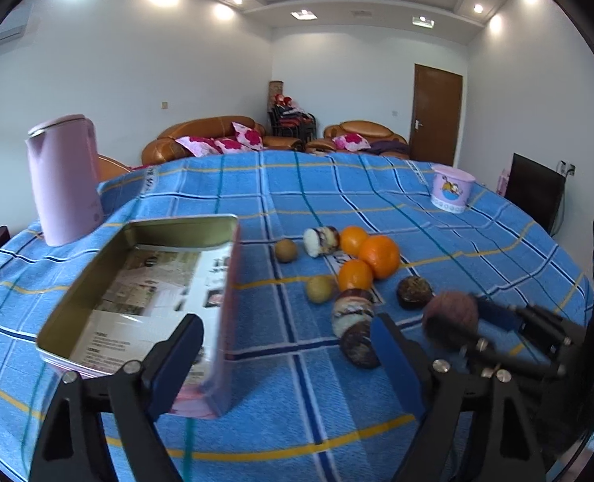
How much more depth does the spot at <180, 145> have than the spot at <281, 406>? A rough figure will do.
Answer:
1976 mm
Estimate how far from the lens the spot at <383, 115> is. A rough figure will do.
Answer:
3629 mm
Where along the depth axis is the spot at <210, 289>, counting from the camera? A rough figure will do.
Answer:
222 mm
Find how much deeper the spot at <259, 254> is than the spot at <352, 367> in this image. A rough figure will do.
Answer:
122 mm
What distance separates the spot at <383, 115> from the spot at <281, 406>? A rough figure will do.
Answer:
4448 mm
